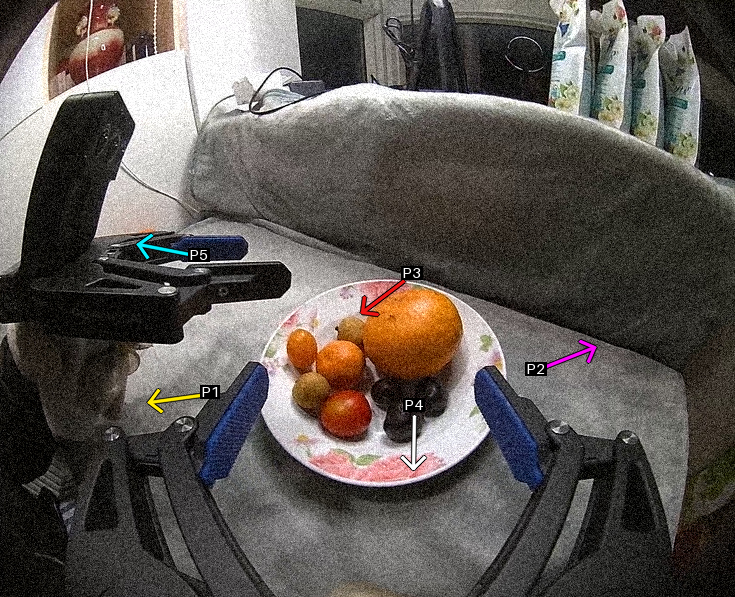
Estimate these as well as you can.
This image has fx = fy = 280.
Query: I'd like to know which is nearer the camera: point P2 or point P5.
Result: Point P5
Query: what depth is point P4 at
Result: Roughly 13.5 cm
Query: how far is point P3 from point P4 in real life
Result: Roughly 14.6 cm
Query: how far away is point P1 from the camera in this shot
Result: Roughly 19.0 cm
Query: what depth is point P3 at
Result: Roughly 25.2 cm
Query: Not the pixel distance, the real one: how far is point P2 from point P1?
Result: Roughly 42.5 cm
